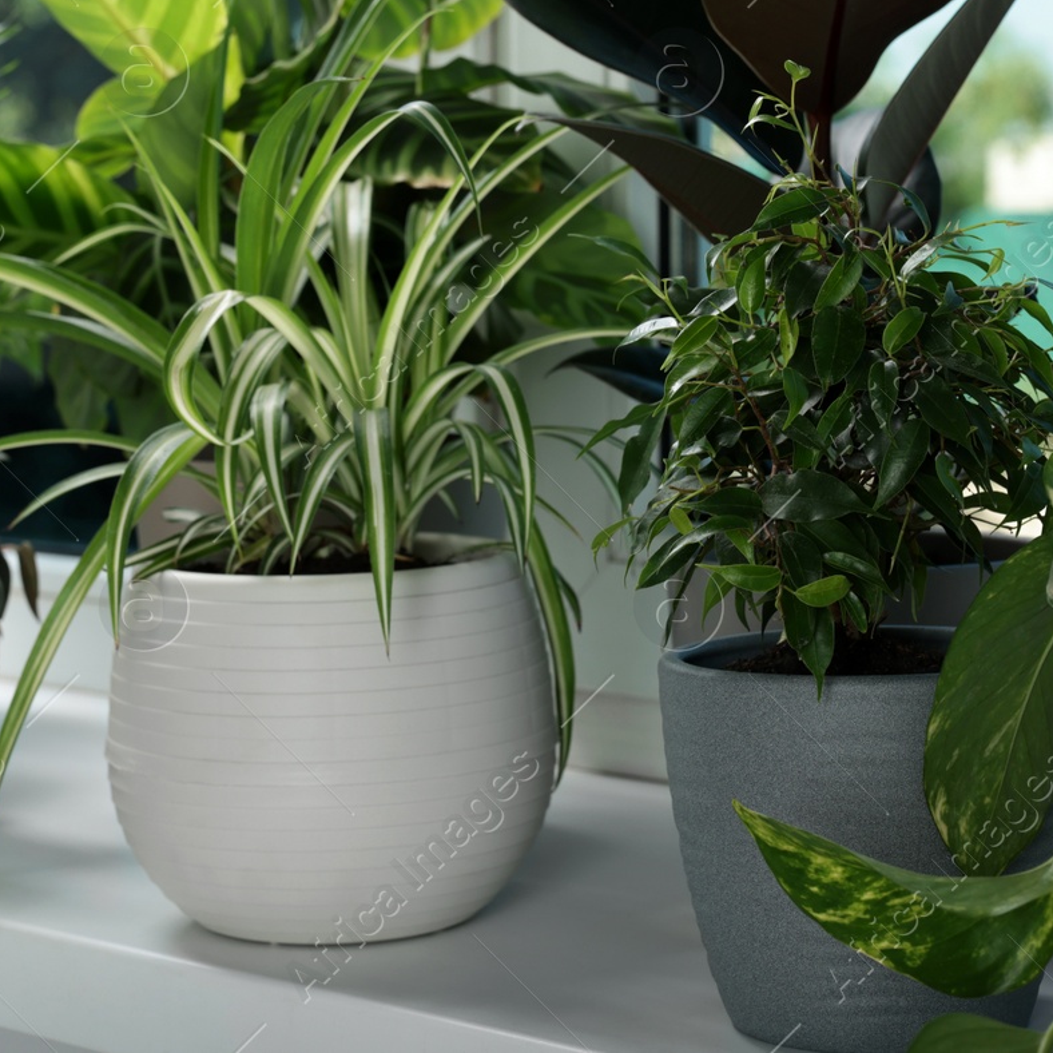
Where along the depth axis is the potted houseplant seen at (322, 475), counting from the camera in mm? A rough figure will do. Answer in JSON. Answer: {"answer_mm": 765}
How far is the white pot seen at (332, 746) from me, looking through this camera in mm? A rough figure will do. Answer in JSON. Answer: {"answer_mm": 769}
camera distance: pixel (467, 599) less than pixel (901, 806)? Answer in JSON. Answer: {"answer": false}
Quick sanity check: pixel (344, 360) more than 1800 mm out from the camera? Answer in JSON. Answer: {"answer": false}
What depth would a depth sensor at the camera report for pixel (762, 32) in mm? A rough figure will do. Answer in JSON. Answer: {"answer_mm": 759}
